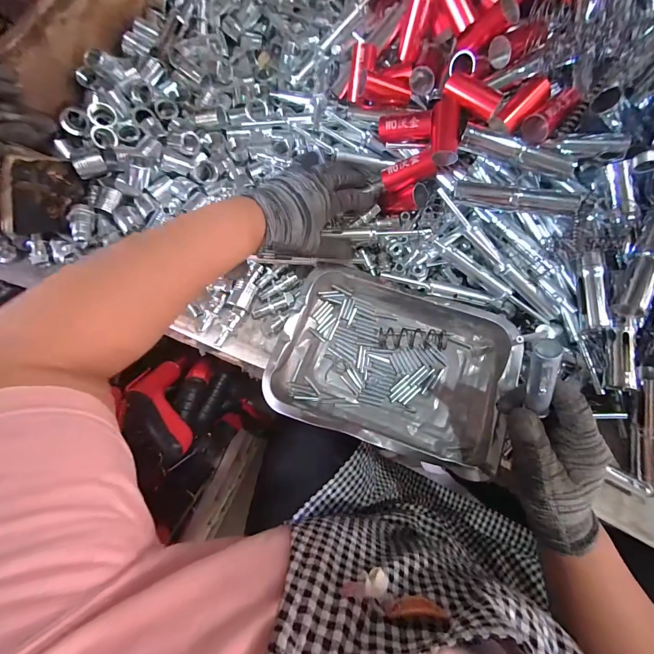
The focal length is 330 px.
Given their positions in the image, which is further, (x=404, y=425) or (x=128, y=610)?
(x=404, y=425)

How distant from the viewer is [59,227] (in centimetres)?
44.1

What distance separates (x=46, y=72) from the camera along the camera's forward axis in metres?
0.41

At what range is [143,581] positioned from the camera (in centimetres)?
18.0

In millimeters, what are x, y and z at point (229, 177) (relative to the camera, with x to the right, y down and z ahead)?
(-129, -204, 443)

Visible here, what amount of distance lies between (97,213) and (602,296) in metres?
0.59

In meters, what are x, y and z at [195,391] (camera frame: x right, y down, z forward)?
(-0.187, 0.089, 0.503)

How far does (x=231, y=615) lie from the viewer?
18.4cm

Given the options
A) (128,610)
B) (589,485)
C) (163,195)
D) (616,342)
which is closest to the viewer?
(128,610)

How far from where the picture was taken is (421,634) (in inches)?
8.23

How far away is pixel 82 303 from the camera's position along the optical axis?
10.35 inches

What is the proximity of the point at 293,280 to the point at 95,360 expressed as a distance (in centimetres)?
21.4

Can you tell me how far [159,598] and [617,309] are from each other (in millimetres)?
425

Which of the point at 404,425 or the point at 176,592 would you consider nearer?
the point at 176,592

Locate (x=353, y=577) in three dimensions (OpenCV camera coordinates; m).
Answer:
(0.020, 0.171, 0.240)

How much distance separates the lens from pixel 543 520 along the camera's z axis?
26.7 centimetres

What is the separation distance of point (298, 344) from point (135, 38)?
0.49 m

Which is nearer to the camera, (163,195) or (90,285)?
(90,285)

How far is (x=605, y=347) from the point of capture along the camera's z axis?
1.058 ft

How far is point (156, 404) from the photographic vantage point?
453 millimetres

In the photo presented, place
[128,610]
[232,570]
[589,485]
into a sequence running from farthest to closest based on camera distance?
[589,485] > [232,570] > [128,610]

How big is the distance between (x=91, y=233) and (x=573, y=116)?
0.57 metres

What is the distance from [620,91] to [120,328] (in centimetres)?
53.8
